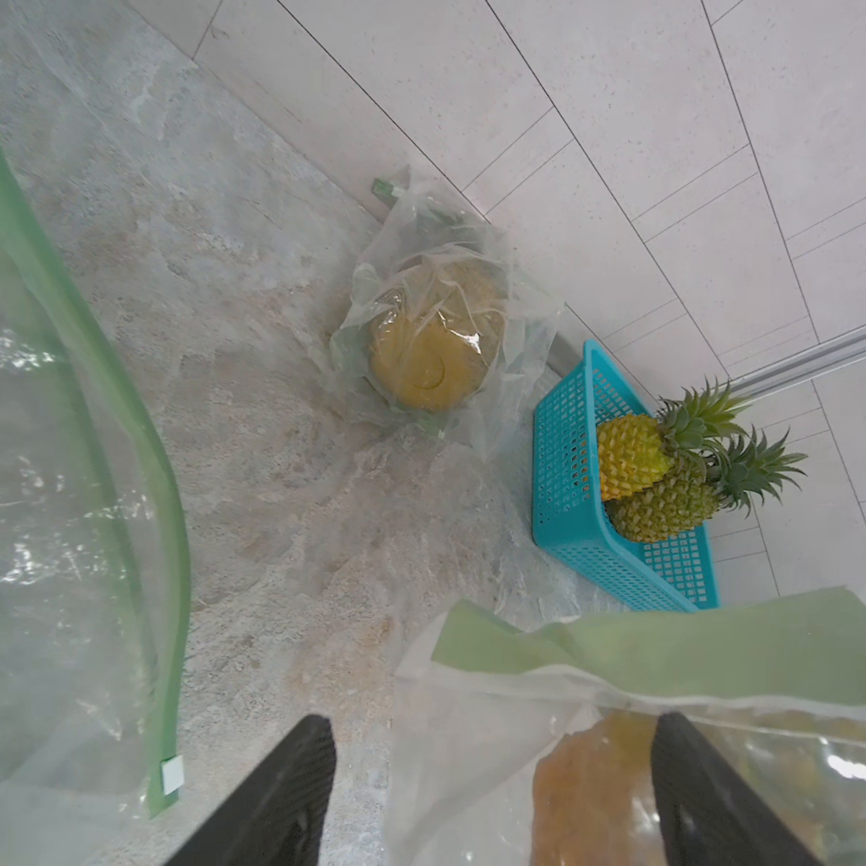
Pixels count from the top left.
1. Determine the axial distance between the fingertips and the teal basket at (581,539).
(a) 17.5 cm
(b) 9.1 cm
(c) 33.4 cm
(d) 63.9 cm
c
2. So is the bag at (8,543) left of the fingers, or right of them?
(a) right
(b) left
b
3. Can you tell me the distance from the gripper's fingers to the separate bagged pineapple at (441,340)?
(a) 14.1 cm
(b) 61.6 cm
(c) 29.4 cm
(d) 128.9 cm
c
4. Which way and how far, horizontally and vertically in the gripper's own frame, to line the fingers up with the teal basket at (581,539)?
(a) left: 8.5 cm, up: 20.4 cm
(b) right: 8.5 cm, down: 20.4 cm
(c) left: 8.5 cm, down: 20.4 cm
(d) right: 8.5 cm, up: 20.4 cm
b
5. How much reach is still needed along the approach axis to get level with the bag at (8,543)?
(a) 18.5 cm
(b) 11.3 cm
b
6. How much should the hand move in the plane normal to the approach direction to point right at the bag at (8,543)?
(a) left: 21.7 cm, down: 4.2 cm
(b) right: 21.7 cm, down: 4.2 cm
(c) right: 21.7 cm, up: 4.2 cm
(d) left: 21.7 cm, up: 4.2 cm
a
